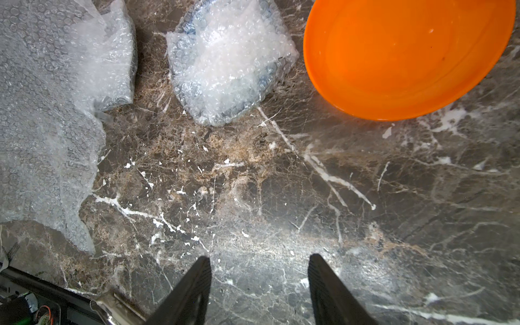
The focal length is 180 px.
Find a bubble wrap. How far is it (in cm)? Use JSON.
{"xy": [233, 53], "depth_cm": 18.9}
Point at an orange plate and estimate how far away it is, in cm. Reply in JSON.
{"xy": [396, 57], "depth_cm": 17.2}
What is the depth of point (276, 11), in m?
0.19
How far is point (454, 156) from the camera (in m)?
0.16
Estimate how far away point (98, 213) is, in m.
0.31
